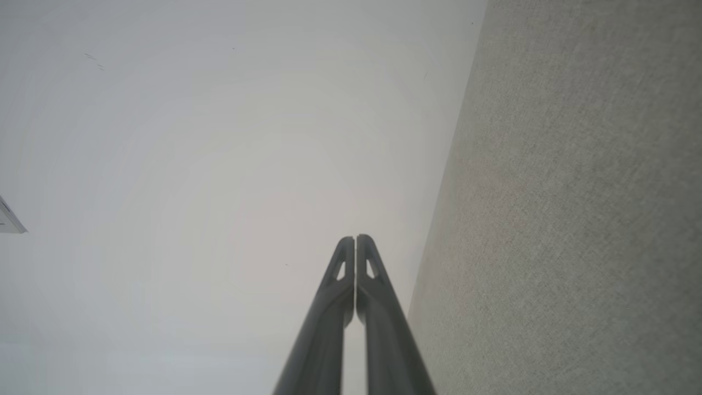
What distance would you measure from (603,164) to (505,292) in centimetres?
13.9

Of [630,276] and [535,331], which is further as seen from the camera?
[535,331]

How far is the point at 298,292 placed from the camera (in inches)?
28.21

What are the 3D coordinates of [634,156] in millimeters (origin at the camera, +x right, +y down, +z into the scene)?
(146, -20, 131)

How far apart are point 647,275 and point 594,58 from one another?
0.125 metres

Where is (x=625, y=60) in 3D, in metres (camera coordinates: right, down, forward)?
(0.146, -0.072, 0.134)

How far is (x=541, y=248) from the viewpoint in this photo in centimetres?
19.7

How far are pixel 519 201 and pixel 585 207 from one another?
6.5 centimetres

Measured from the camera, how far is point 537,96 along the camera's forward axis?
20.4cm

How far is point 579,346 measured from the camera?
16.2 cm

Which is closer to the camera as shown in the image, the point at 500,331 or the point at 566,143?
the point at 566,143

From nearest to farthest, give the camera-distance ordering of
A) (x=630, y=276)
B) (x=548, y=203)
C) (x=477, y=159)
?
(x=630, y=276) < (x=548, y=203) < (x=477, y=159)

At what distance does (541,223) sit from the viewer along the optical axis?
19.8 cm

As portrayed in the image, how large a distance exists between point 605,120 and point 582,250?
0.258 feet

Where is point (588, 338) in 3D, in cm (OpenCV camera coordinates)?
(14.5, 8.7, 15.7)

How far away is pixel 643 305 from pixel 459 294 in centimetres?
22.9

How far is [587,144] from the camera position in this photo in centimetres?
15.9

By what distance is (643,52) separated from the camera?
0.408ft

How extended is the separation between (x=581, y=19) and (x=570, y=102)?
0.169 ft

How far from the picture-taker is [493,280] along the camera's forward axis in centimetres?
26.1

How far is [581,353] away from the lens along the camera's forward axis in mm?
161

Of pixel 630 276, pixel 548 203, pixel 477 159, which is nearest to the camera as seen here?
pixel 630 276
